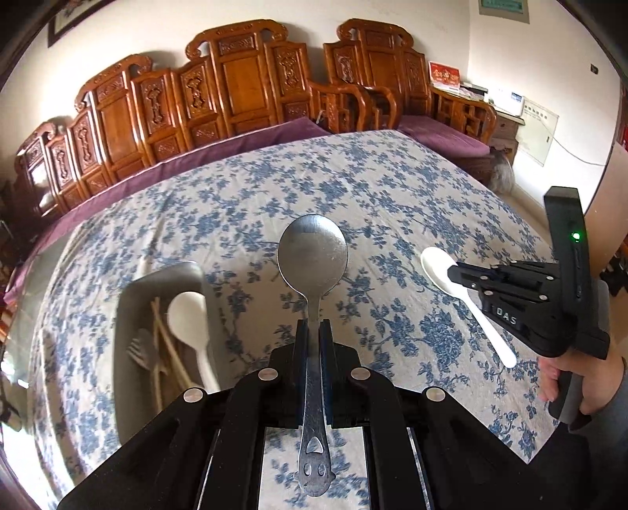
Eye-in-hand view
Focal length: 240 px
farther from camera (the grey utensil tray located at (x=157, y=275) vs the point at (x=463, y=268)) - the grey utensil tray located at (x=157, y=275)
farther from camera (the white spoon located at (x=188, y=314) vs the point at (x=490, y=192)) - the point at (x=490, y=192)
farther from camera (the steel spoon located at (x=313, y=253) vs the point at (x=157, y=290)) - the point at (x=157, y=290)
farther from camera (the fork located at (x=137, y=349) vs the point at (x=188, y=232)) - the point at (x=188, y=232)
farther from camera (the point at (x=285, y=390) vs the point at (x=188, y=294)) - the point at (x=188, y=294)
the point at (x=483, y=92) depth - 41.4 in
measured distance the point at (x=285, y=390) to the fork located at (x=137, y=349) - 9.4 in
